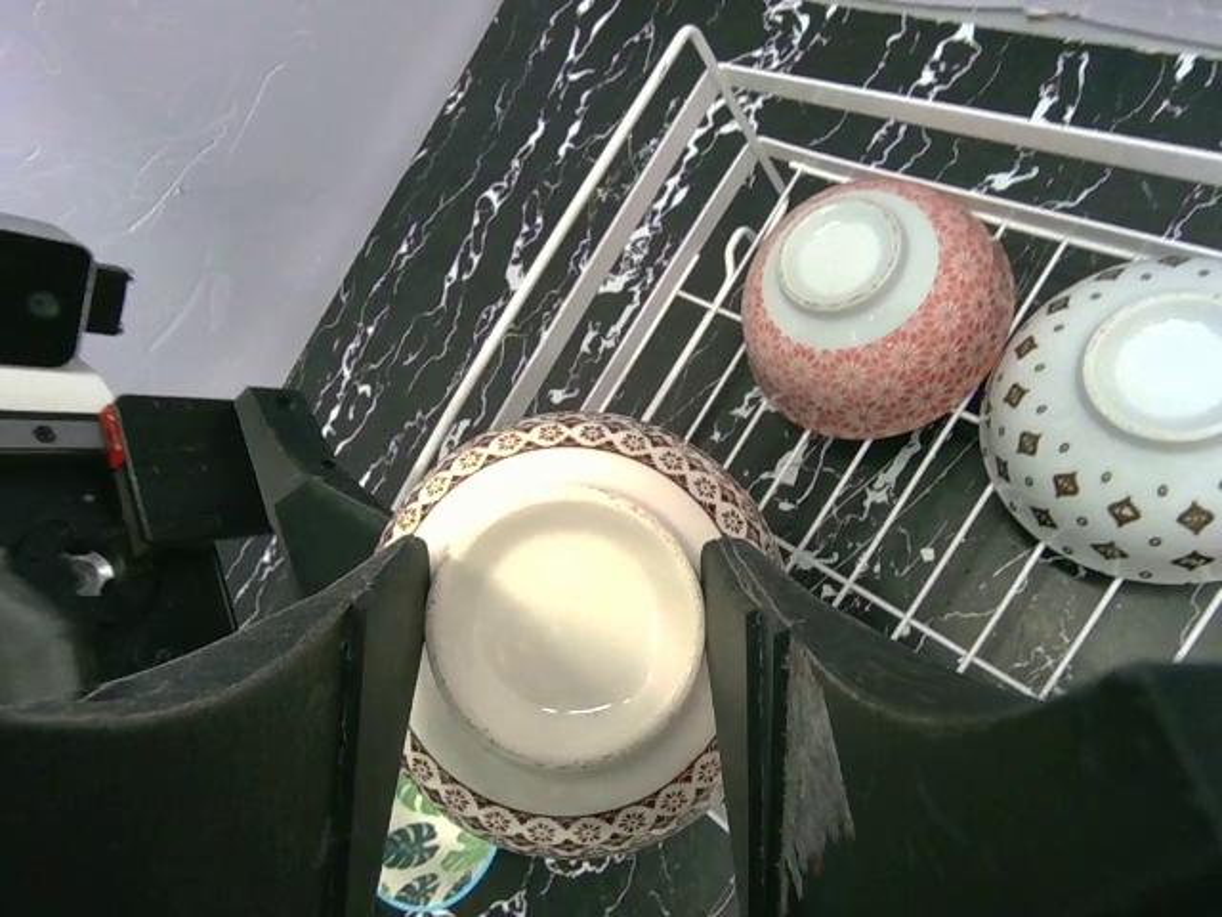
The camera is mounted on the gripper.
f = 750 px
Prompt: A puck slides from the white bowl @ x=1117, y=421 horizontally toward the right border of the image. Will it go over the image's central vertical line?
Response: no

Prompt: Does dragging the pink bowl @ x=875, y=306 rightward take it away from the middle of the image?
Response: yes

